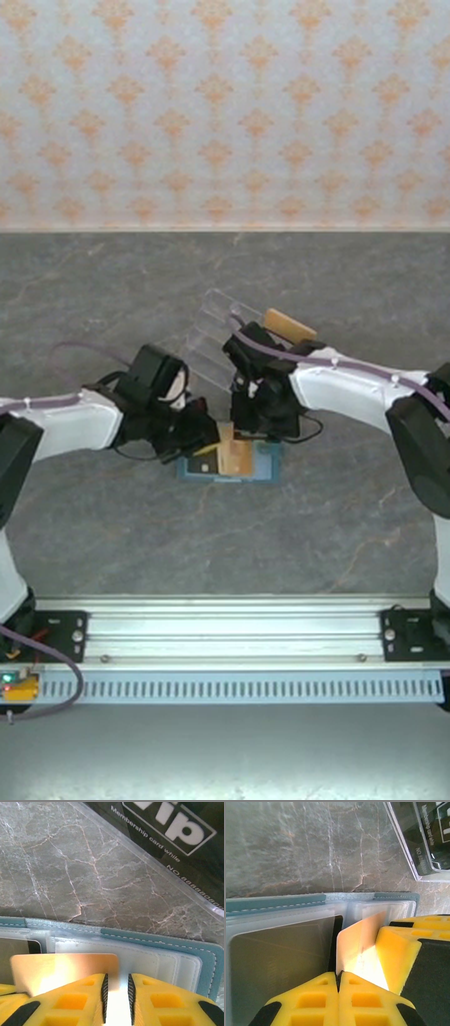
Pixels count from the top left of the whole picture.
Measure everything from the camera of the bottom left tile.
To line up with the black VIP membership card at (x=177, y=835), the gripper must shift right.
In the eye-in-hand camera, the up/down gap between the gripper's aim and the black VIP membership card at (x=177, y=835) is 7 cm up.
